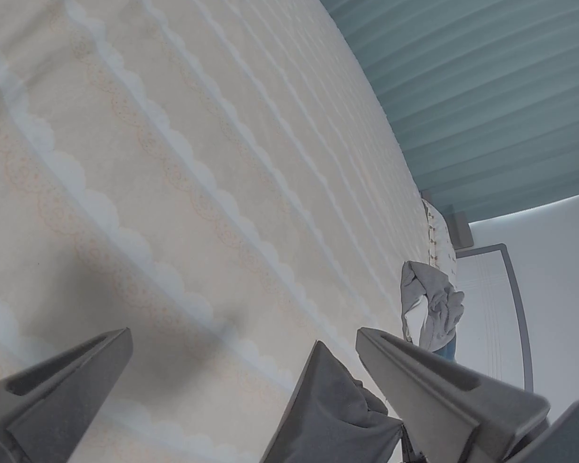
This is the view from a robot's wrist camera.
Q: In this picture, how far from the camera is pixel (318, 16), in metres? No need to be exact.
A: 0.68 metres
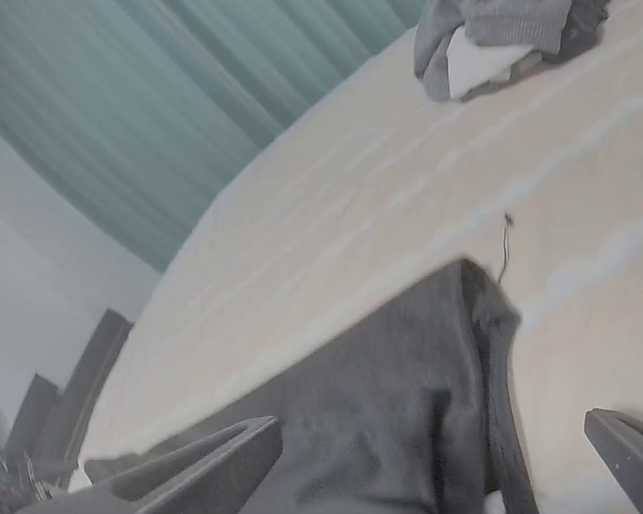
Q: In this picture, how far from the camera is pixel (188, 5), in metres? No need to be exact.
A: 1.35 metres
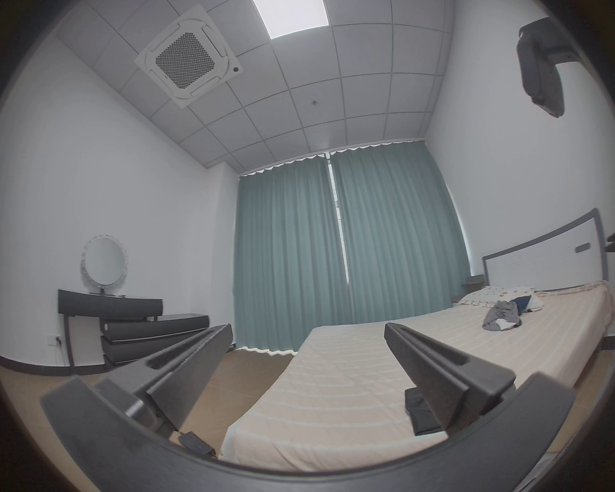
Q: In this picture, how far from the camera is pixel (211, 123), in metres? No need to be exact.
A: 1.71 metres
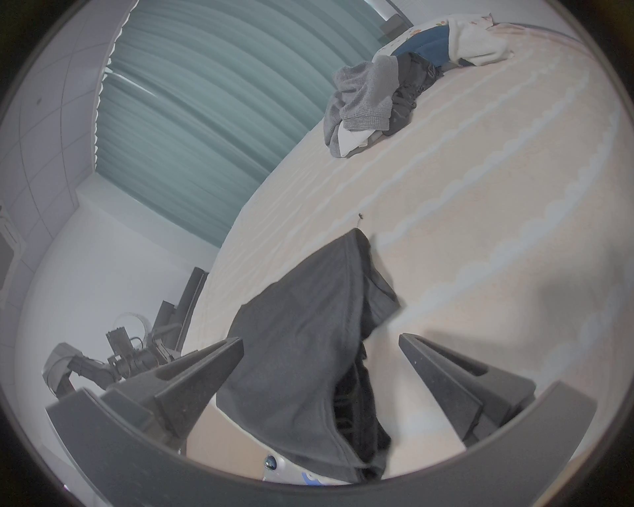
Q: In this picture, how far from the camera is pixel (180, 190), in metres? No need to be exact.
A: 1.72 metres
